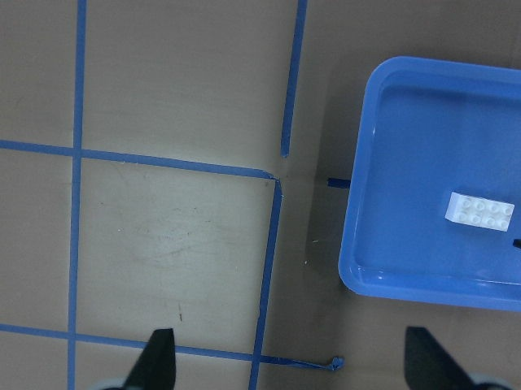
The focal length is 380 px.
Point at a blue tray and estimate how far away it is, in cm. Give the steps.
Position in the image: (440, 134)
Endpoints: (428, 302), (452, 62)
Apparent size = sqrt((452 - 428)^2 + (302 - 62)^2) = 241 px
Actual size: about 26.7 cm
Distance = focal length * actual size / apparent size = 380 * 26.7 / 241 = 42.1 cm
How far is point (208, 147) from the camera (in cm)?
44.2
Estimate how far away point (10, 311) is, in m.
0.484
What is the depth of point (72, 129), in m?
0.441
